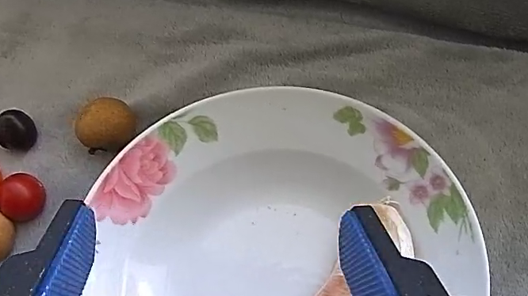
Compared with the spot now at the image centre, does the brown fruit at (106,122) slip out of the picture earlier or later when the camera turns right? earlier
If you swept your eyes up from the bottom edge of the picture, which of the brown fruit at (106,122) or the red cherry tomato at (22,197) would you come to first? the red cherry tomato
In a Cartesian frame with y pointing up over the image, would subtracting the y of the brown fruit at (106,122) from the y of the red cherry tomato at (22,197) give a negative or positive number? negative
Reading the image from its left edge, does the red cherry tomato at (22,197) come later than the brown fruit at (106,122)? no
